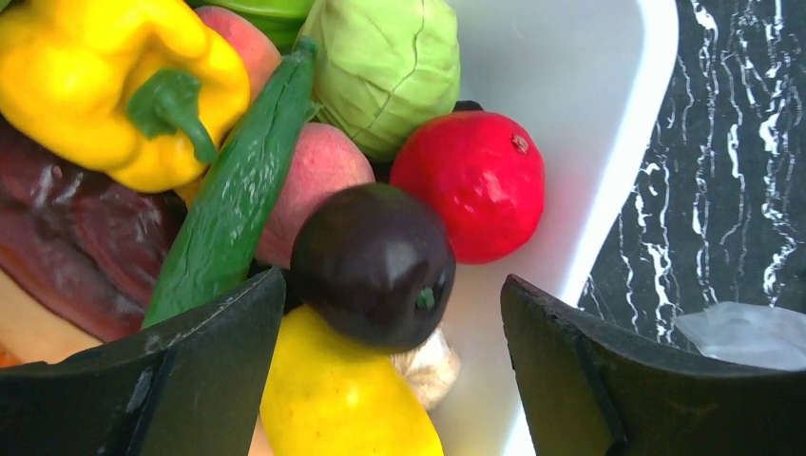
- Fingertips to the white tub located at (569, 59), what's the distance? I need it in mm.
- Approximately 150 mm
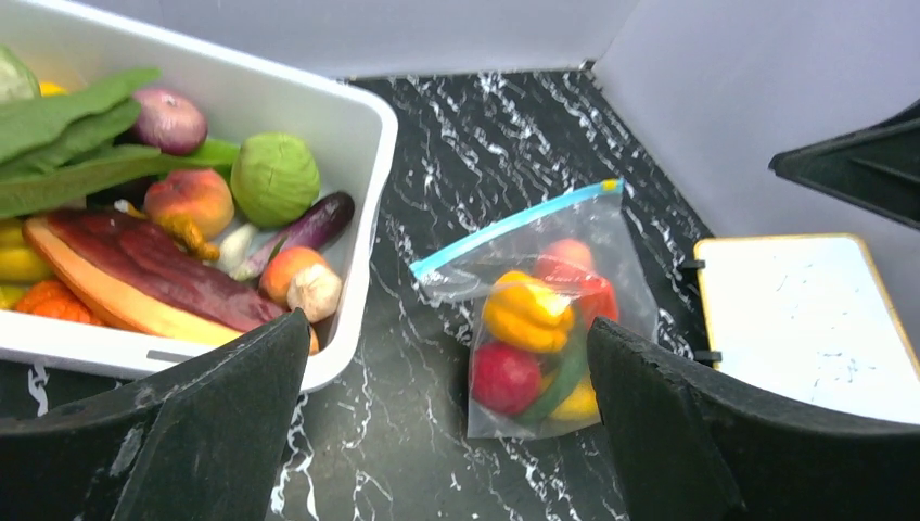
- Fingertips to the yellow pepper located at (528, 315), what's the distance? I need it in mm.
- Approximately 301 mm
